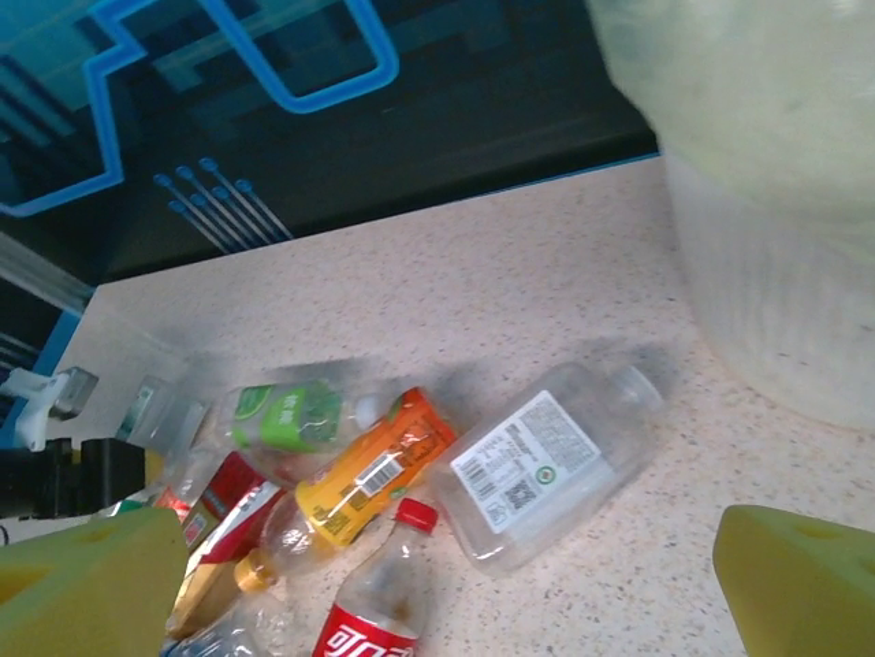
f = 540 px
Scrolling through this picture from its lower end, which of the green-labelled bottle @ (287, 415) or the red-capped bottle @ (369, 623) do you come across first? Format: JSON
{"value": "the red-capped bottle"}

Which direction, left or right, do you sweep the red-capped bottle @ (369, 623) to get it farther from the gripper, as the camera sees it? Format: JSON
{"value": "left"}

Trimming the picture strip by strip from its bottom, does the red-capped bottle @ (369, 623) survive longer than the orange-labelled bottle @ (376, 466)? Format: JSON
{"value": "no"}

